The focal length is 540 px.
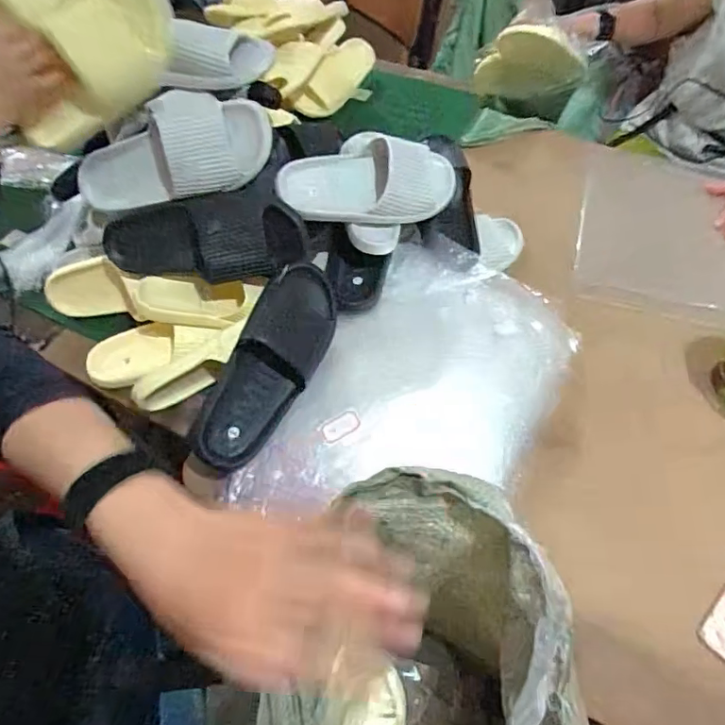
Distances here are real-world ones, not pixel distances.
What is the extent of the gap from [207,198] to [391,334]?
317 millimetres

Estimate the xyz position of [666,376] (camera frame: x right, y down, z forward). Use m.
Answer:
(0.442, 0.020, 0.779)

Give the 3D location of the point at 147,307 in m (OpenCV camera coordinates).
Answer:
(-0.303, -0.078, 0.757)

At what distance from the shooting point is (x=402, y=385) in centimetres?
73.9

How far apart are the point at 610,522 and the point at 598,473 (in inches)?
2.59

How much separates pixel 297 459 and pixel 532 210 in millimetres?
695

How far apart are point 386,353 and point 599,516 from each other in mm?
355

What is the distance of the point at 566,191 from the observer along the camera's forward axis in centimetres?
103.1

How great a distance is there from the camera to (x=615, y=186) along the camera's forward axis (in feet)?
3.326

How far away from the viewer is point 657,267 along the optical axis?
3.300 feet

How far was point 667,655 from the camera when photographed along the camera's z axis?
0.616m

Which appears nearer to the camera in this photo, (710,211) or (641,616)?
(641,616)

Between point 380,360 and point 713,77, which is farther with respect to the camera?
point 713,77

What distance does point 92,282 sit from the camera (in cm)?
81.9

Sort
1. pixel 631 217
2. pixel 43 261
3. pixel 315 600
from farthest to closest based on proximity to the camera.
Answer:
pixel 631 217
pixel 43 261
pixel 315 600

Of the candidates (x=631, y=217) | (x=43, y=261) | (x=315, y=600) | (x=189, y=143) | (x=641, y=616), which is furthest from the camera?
(x=631, y=217)

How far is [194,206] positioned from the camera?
0.739 m

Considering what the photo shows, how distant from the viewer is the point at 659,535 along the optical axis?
685 mm

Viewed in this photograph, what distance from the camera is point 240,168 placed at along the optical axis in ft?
2.338

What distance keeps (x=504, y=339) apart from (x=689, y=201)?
513 mm

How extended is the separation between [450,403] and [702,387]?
37.4 cm

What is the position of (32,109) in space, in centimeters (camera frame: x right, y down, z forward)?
(-39.2, -30.0, 63.7)
